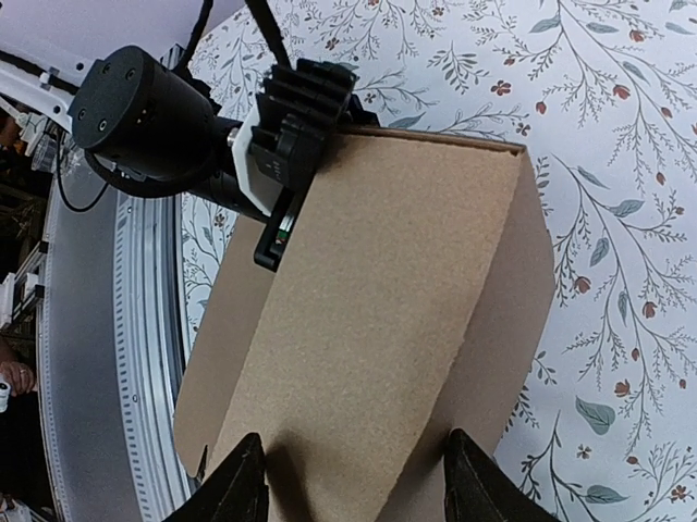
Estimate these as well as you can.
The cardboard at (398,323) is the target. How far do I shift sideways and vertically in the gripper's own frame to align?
right by 0.011 m, then up by 0.032 m
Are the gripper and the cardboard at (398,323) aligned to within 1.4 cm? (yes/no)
no
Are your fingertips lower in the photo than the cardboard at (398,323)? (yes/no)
yes
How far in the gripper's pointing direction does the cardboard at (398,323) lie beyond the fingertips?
~0.016 m
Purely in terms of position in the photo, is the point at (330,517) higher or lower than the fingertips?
lower
